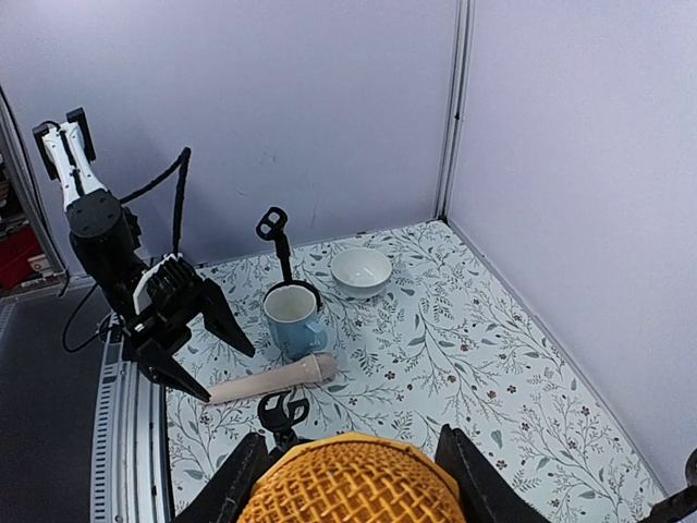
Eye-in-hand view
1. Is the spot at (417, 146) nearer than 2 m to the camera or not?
yes
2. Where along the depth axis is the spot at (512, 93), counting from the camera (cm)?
approx. 64.7 cm
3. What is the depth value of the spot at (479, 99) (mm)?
approx. 752 mm
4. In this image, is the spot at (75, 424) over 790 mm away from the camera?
no
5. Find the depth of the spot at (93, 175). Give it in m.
approx. 0.400 m
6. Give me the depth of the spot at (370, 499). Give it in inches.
approx. 2.5 in
